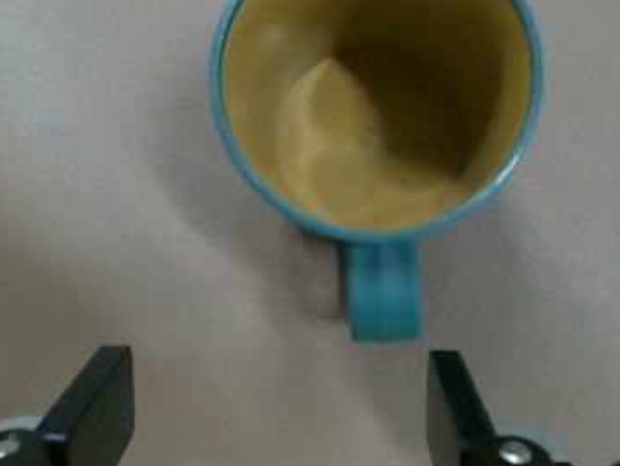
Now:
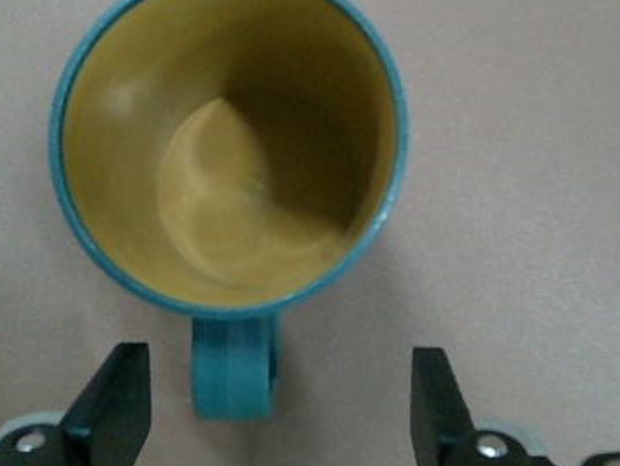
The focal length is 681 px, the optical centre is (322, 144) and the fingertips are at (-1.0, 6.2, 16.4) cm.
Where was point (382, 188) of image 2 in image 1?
[513, 132]
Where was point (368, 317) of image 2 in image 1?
[484, 259]
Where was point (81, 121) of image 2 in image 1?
[233, 73]
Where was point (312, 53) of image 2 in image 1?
[430, 4]
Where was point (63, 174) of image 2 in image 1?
[225, 118]
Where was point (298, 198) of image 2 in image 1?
[411, 149]
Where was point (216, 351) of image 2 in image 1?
[371, 276]
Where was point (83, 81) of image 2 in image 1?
[234, 34]
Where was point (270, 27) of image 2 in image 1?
out of view
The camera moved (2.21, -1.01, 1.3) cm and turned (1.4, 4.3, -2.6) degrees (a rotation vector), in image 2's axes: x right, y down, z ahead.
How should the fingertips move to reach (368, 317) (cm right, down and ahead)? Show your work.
Match in image 1: (484, 259)
Lens distortion: small
With the camera's turn undone = (484, 259) rotated by (-1.4, -4.3, 2.6) degrees = (426, 280)
Parallax in x = 426 − 368 = 58 px
Pixels from centre = 426 − 322 = 104 px
Depth = (focal length × move right − pixels from centre × move ahead) / parallax = (681 × 2.21 − 104 × 1.3) / 58 = (1505.01 − 135.2) / 58 = 1369.81 / 58 = 23.6 cm
Right of the camera = (x − centre x) × depth / focal length = (368 − 322) × 23.6 / 681 = 1.6 cm
Down from the camera = (y − centre y) × depth / focal length = (317 − 144) × 23.6 / 681 = 6.0 cm
From the fingertips = (right, down, depth) − fingertips = (1.6, 6.0, 23.6) − (-1.0, 6.2, 16.4) = (2.6, -0.2, 7.2) cm
Between the fingers? no
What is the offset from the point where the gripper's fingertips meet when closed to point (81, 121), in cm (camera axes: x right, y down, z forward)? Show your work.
Match in image 1: (233, 73)
Lens distortion: small
With the camera's turn undone = (233, 73) rotated by (-1.4, -4.3, 2.6) degrees = (184, 84)
Parallax in x = 184 − 81 = 103 px
Pixels from centre = 184 − 322 = -138 px
Depth = (focal length × move right − pixels from centre × move ahead) / parallax = (681 × 2.21 − (-138) × 1.3) / 103 = (1505.01 − (-179.4)) / 103 = 1684.41 / 103 = 16.4 cm
Right of the camera = (x − centre x) × depth / focal length = (81 − 322) × 16.4 / 681 = -5.8 cm
Down from the camera = (y − centre y) × depth / focal length = (121 − 144) × 16.4 / 681 = -0.6 cm
From the fingertips = (right, down, depth) − fingertips = (-5.8, -0.6, 16.4) − (-1.0, 6.2, 16.4) = (-4.8, -6.8, 0.0) cm
Between the fingers? no
